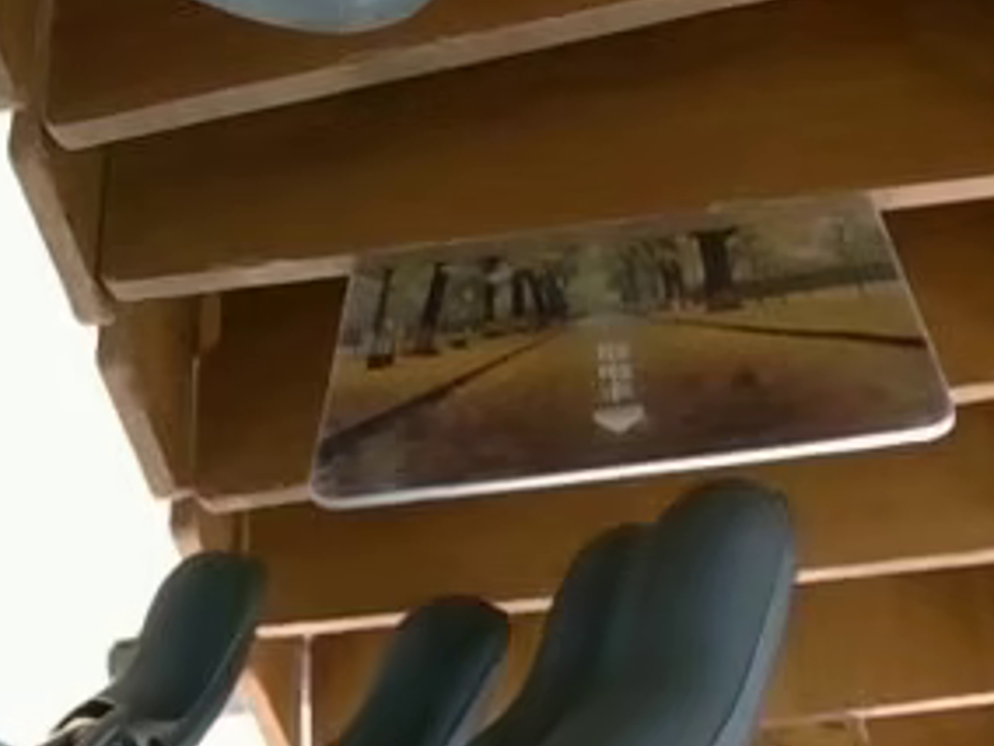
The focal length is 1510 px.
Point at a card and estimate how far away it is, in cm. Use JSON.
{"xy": [680, 344], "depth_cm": 14.0}
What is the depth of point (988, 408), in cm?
19.0
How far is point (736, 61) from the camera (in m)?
0.160
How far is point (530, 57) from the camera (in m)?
0.165
